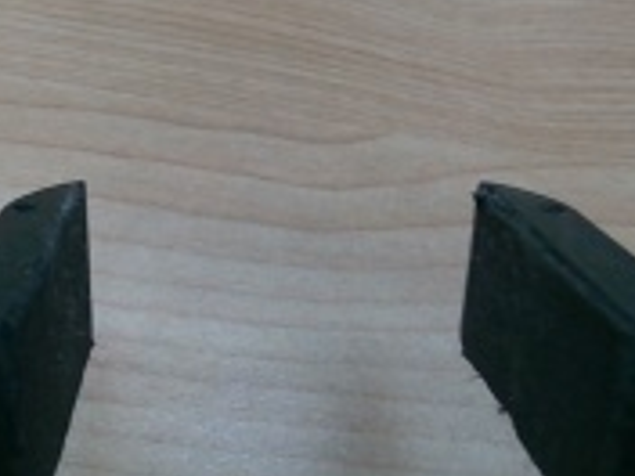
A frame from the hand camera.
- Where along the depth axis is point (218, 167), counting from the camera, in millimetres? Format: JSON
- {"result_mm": 146}
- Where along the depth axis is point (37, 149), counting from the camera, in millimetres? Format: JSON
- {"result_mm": 141}
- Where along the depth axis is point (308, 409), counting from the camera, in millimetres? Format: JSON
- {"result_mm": 131}
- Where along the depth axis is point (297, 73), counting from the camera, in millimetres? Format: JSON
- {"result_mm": 157}
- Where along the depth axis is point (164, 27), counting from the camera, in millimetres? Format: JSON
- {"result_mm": 157}
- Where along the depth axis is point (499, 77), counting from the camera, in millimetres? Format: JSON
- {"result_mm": 165}
